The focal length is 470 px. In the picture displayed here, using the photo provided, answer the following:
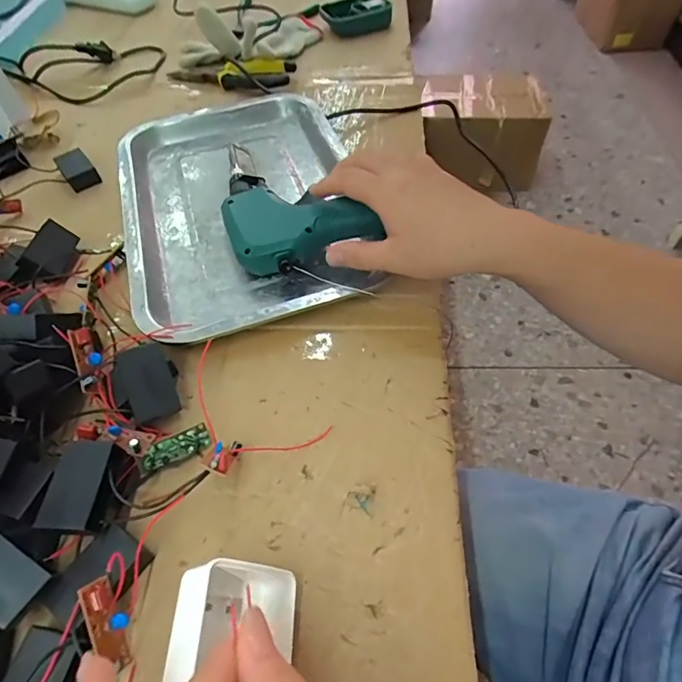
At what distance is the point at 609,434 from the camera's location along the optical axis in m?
1.142

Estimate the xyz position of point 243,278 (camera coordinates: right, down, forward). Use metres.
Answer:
(-0.080, -0.051, 0.382)

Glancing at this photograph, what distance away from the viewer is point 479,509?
418 millimetres

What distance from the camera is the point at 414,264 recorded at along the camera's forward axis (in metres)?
0.316

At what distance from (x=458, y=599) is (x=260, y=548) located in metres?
0.110

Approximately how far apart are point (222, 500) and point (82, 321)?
0.178 m

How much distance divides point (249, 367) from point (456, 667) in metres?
0.214

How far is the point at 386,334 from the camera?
0.347 meters

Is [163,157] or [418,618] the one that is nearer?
[418,618]

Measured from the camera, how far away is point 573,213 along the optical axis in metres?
1.666

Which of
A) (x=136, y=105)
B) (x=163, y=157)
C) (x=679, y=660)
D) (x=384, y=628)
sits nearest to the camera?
(x=384, y=628)

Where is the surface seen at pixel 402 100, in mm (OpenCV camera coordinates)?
(70, -275, 538)

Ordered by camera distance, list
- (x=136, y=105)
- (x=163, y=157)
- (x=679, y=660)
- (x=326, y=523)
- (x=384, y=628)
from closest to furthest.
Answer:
(x=384, y=628) < (x=326, y=523) < (x=679, y=660) < (x=163, y=157) < (x=136, y=105)

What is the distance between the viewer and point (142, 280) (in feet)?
1.198

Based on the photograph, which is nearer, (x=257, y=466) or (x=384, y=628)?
(x=384, y=628)

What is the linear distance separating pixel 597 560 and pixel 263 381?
0.309 meters

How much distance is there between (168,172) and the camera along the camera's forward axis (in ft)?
1.574

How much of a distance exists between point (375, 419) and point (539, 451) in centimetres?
94.7

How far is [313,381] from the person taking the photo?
0.326m

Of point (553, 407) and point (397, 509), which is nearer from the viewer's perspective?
point (397, 509)

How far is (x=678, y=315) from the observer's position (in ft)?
1.053

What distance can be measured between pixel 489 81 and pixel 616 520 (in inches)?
65.76

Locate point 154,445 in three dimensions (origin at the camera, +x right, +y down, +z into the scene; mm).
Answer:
(-114, 64, 288)
